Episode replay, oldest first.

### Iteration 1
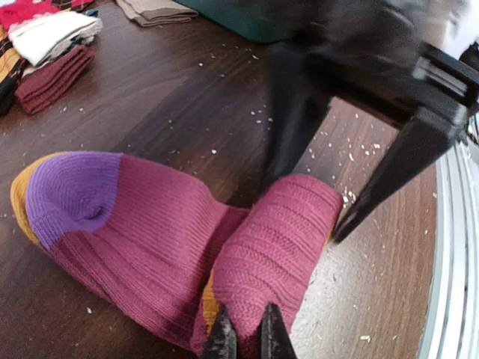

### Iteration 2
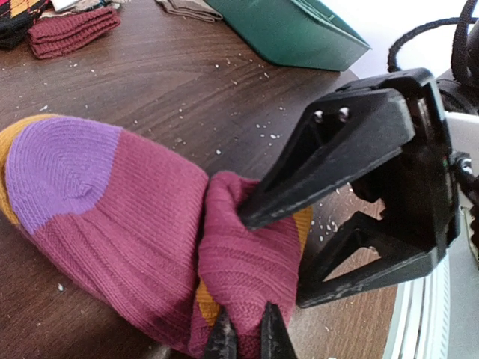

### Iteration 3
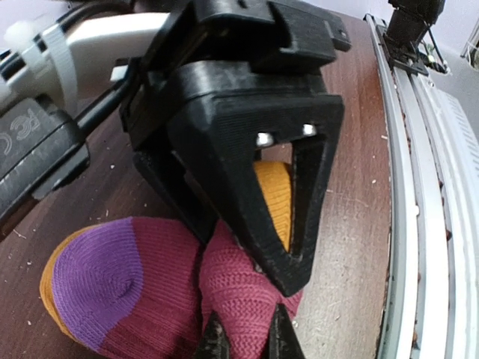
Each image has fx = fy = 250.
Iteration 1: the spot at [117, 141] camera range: 15.1 cm
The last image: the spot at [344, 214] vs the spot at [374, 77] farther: The spot at [374, 77]
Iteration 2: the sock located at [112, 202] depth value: 9.9 cm
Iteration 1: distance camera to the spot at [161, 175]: 11.2 cm
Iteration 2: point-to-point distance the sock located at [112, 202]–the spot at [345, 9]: 71.1 cm
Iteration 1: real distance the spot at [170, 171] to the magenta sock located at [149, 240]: 3.3 cm
